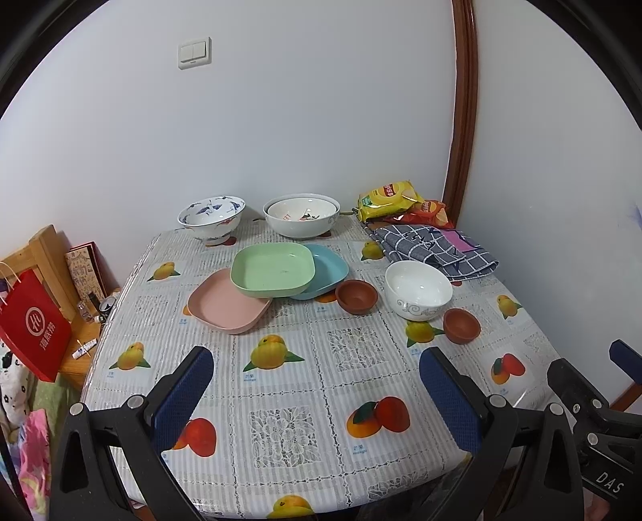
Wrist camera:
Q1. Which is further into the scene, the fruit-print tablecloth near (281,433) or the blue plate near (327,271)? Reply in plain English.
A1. It's the blue plate.

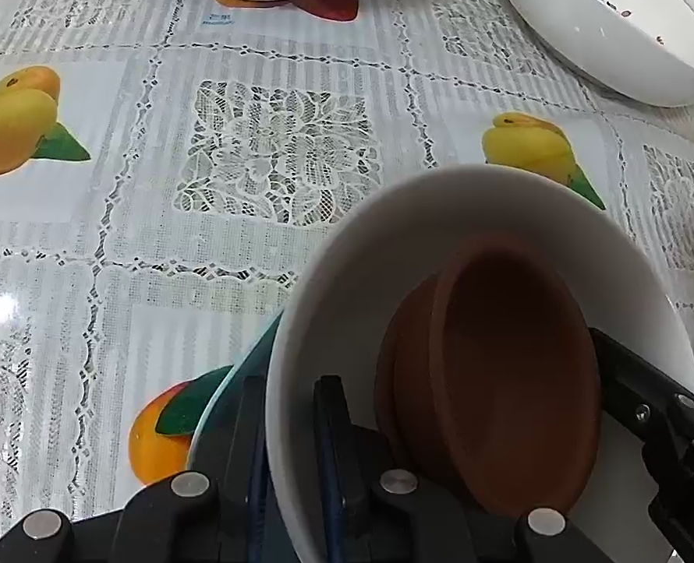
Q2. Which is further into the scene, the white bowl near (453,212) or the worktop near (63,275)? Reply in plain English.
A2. It's the worktop.

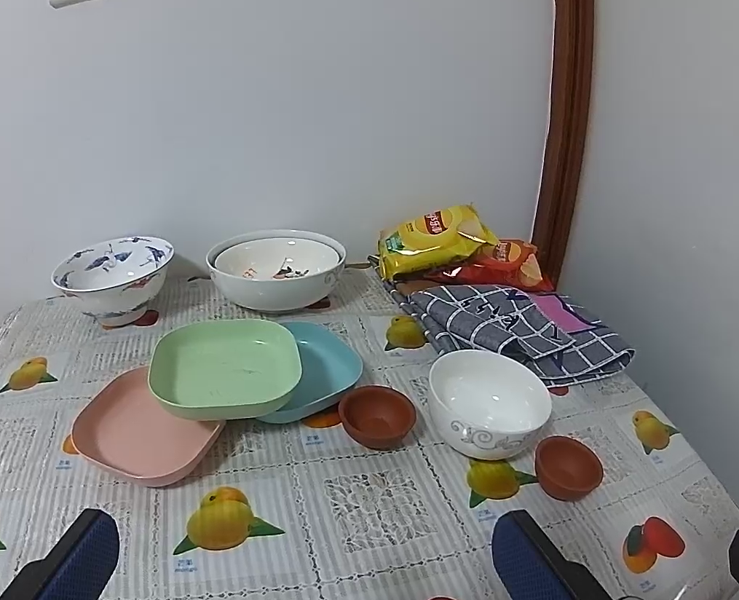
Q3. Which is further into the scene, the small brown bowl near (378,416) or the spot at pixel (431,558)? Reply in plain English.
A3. It's the small brown bowl near (378,416).

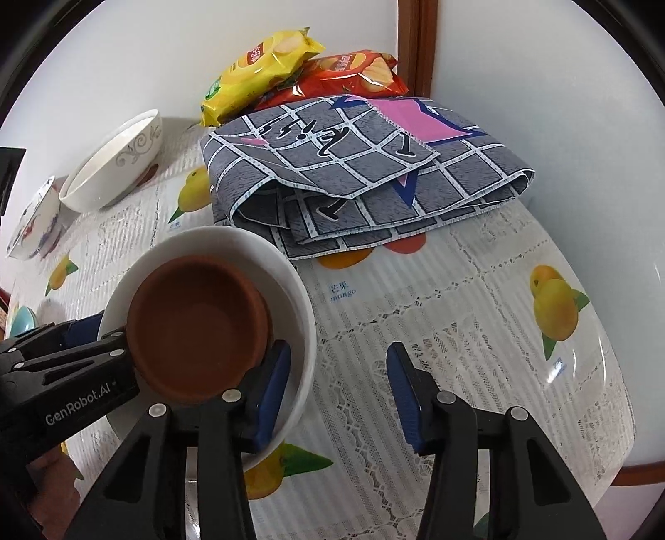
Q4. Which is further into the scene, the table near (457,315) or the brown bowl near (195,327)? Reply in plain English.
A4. It's the table.

